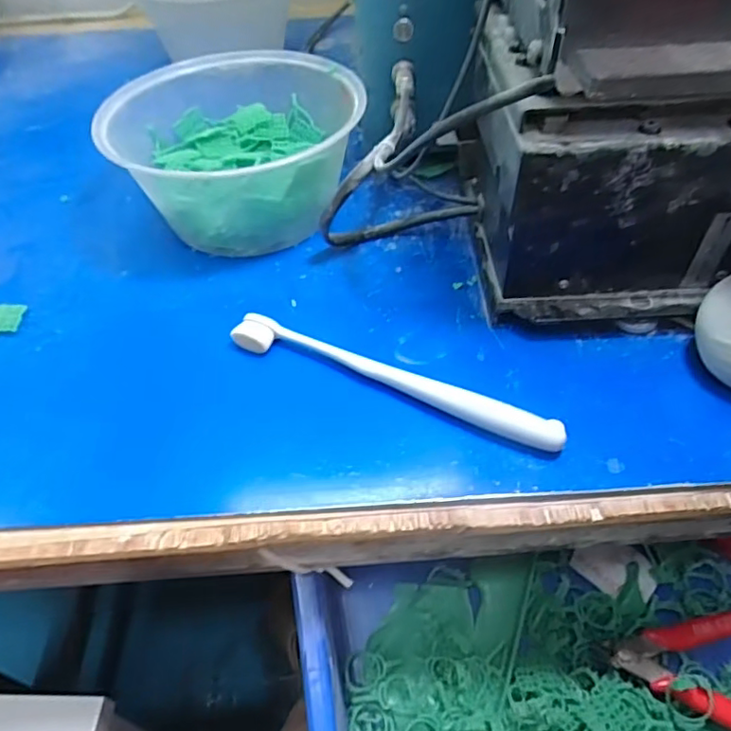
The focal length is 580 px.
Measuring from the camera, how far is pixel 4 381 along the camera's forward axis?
1.067 ft

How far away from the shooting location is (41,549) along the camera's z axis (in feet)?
0.862

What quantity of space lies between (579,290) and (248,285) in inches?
7.83

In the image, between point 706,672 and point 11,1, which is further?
point 11,1

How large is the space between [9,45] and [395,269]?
55.9 cm

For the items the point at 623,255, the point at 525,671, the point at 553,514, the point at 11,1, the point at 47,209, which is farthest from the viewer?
the point at 11,1

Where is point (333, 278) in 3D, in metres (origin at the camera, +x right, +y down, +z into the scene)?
(-0.020, -0.055, 0.371)

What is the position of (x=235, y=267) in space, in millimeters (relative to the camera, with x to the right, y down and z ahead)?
(-85, -64, 384)

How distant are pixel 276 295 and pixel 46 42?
51.5cm

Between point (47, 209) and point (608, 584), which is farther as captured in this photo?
point (47, 209)

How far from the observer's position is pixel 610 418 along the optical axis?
29.0cm

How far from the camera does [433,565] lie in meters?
0.371

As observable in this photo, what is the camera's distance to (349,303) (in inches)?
14.02

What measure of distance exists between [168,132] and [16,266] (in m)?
0.140

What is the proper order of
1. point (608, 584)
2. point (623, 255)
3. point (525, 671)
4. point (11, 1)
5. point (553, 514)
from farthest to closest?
point (11, 1), point (608, 584), point (525, 671), point (623, 255), point (553, 514)

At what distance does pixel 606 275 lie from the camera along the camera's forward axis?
0.316 m

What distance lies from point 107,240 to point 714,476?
393 millimetres

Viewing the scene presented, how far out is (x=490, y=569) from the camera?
0.369 m

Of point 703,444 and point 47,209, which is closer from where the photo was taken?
point 703,444

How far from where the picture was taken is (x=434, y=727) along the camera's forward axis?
322 millimetres

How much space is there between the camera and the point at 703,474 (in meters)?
0.267

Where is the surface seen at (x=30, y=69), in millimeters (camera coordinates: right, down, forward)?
(-343, -303, 600)

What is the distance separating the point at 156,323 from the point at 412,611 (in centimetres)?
23.6
